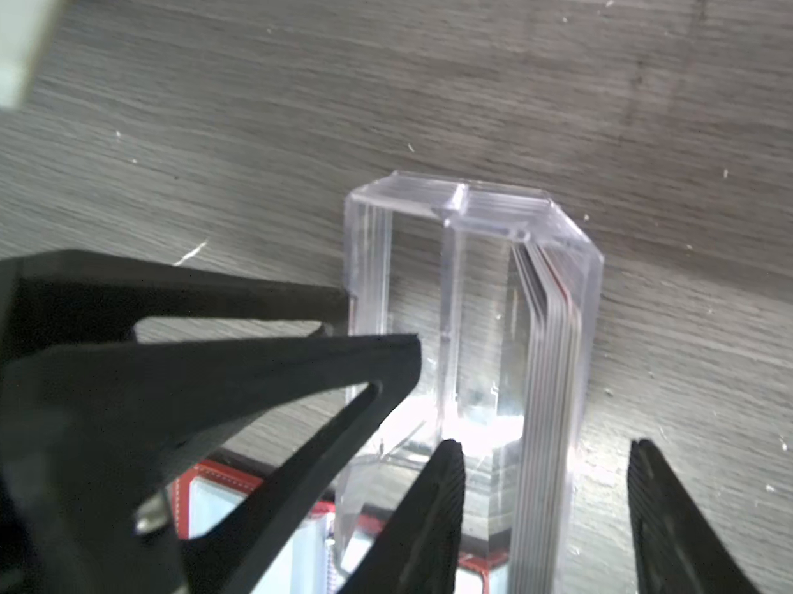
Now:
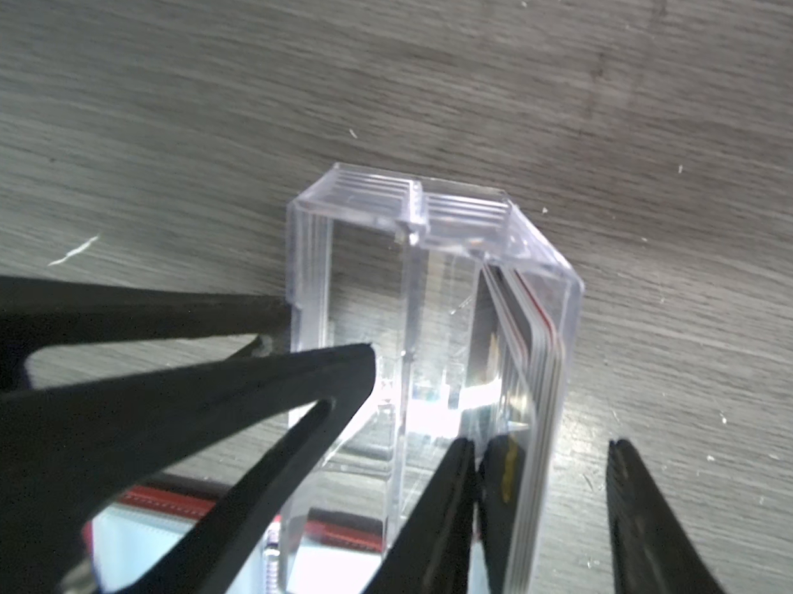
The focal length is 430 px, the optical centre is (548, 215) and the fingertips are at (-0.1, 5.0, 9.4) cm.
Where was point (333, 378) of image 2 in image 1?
[380, 363]
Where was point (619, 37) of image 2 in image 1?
[657, 45]
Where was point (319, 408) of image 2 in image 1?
[368, 391]
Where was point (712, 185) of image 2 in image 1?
[761, 189]
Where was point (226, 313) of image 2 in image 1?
[293, 299]
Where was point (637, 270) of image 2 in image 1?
[683, 279]
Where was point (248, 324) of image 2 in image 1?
[311, 311]
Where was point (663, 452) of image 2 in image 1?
[716, 476]
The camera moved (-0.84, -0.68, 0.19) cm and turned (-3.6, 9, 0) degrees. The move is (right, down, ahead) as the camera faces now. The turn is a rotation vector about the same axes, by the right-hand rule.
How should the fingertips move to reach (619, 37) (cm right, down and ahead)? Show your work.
Match in image 1: (657, 45)
Lens distortion: small
Without the rotation = (657, 45) rotated by (3.6, -9, 0) degrees = (589, 18)
Disparity in x = 589 − 619 = -30 px
Pixels from centre = 589 − 548 = 41 px
Depth = (focal length × move right − pixels from centre × move ahead) ÷ disparity = (430 × (-0.84) − 41 × 0.19) ÷ (-30) = (-361.2 − 7.79) ÷ (-30) = -368.99 ÷ (-30) = 12.3 cm
Right of the camera ≈ 2.0 cm
Down from the camera ≈ -4.8 cm
From the fingertips = (right, down, depth) − fingertips = (2.0, -4.8, 12.3) − (-0.1, 5.0, 9.4) = (2.1, -9.8, 2.9) cm
If I closed now, would that point be between the fingertips? no
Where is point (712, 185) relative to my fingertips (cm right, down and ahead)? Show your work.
Match in image 1: (761, 189)
Lens distortion: small
Without the rotation = (761, 189) rotated by (3.6, -9, 0) degrees = (683, 164)
Disparity in x = 683 − 712 = -29 px
Pixels from centre = 683 − 548 = 135 px
Depth = (focal length × move right − pixels from centre × move ahead) ÷ disparity = (430 × (-0.84) − 135 × 0.19) ÷ (-29) = (-361.2 − 25.65) ÷ (-29) = -386.85 ÷ (-29) = 13.3 cm
Right of the camera = (x − centre x) × depth ÷ focal length = (712 − 548) × 13.3 ÷ 430 = 5.1 cm
Down from the camera = (y − centre y) × depth ÷ focal length = (185 − 215) × 13.3 ÷ 430 = -0.9 cm
From the fingertips = (right, down, depth) − fingertips = (5.1, -0.9, 13.3) − (-0.1, 5.0, 9.4) = (5.2, -5.9, 3.9) cm
If I closed now, would that point be between the fingertips? no
